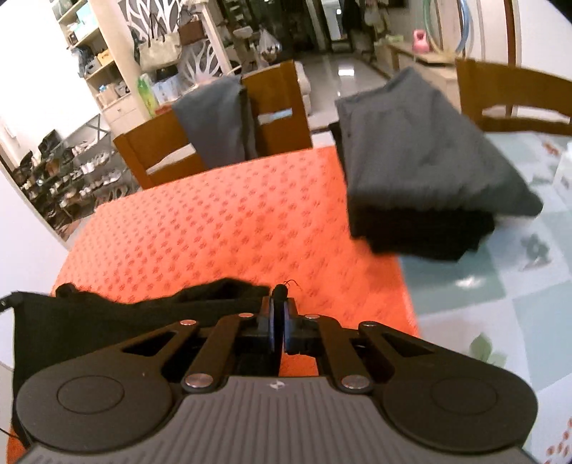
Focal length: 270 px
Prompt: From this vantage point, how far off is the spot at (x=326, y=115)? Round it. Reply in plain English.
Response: The spot at (x=326, y=115) appears at a camera distance of 231 cm.

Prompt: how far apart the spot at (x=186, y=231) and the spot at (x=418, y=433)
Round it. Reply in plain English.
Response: The straight-line distance between the spot at (x=186, y=231) and the spot at (x=418, y=433) is 36 cm.

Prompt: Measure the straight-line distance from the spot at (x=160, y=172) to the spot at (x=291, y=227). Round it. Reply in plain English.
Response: The segment joining the spot at (x=160, y=172) and the spot at (x=291, y=227) has a length of 39 cm.

